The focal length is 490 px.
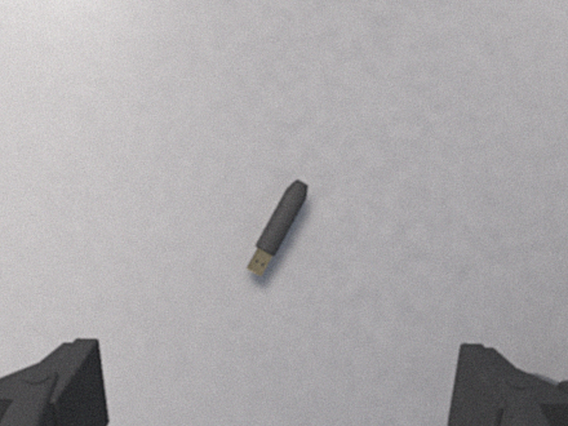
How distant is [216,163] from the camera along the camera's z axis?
0.249m

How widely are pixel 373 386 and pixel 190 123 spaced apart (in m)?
0.171

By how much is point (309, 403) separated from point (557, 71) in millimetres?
241

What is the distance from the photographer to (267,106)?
25.5cm

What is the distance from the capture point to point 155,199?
242mm

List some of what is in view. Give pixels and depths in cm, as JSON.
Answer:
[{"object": "plug", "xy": [278, 226], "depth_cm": 24.3}]

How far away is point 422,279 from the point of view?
27.4 cm

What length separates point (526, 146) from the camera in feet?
0.952

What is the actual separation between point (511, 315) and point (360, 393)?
0.340 ft

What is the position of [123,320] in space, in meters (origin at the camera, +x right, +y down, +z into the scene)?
(-0.078, 0.053, 0.237)

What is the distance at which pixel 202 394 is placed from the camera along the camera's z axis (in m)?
0.245

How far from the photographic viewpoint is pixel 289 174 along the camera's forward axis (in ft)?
0.844

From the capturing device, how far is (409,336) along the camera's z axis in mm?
272

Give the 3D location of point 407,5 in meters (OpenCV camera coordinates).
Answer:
(0.067, -0.111, 0.274)
